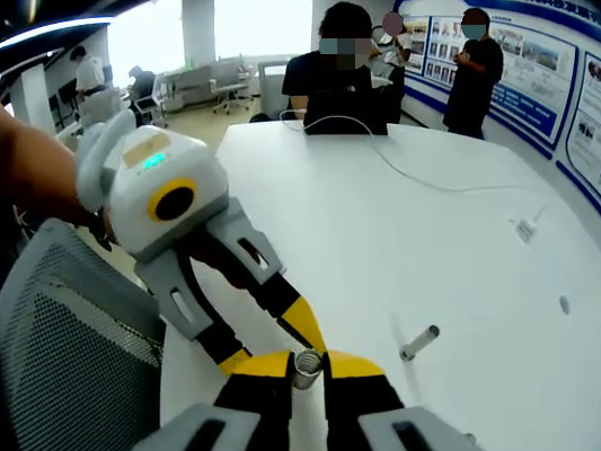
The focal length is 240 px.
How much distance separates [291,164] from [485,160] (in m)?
0.609

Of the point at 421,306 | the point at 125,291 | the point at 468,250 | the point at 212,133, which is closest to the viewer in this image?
the point at 125,291

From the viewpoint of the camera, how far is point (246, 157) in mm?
477

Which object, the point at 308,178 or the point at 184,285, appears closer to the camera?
the point at 184,285

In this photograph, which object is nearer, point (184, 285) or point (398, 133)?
point (184, 285)

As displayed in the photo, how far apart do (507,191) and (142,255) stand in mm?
714

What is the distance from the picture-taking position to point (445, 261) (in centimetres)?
27.7

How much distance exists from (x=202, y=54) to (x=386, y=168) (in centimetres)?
439.8

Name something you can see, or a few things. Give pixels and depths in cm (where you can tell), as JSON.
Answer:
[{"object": "mesh chair", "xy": [70, 334]}, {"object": "pin", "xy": [420, 342], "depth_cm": 16.3}, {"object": "spring", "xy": [306, 368]}]

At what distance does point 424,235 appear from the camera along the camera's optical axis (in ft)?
1.026

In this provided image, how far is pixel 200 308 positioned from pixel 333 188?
30.5 cm

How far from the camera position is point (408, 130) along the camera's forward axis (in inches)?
25.95

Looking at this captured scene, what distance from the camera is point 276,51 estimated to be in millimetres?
3309

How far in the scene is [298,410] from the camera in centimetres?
15.6

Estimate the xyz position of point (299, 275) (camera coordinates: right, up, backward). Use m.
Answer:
(-0.001, -0.056, -0.263)

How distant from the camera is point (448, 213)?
0.353 m

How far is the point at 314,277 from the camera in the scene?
261mm

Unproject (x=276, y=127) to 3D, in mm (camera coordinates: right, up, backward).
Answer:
(-66, 268, -613)
